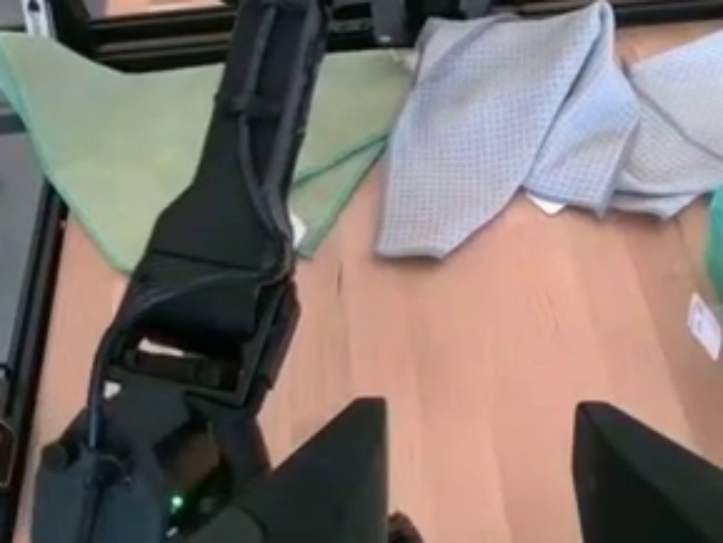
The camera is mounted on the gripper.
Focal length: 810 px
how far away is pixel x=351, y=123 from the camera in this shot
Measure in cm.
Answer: 76.9
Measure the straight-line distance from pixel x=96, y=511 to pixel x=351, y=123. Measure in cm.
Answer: 50.4
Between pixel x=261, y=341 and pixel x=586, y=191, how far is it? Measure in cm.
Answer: 39.8
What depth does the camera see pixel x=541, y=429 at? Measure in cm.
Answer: 57.4
